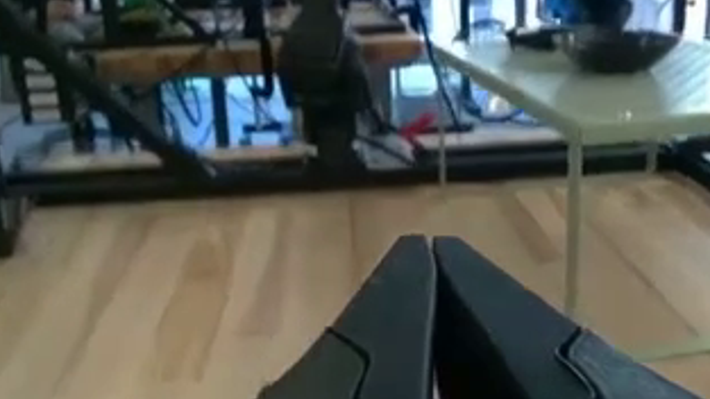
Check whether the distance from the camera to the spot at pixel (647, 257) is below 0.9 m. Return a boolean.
true
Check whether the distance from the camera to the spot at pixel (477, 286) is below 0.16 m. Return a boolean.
true
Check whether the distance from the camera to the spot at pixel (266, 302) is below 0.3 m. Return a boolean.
false
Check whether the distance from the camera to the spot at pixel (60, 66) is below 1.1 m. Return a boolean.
true
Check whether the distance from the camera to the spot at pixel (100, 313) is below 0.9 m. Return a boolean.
true
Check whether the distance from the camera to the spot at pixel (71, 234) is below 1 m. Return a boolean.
true
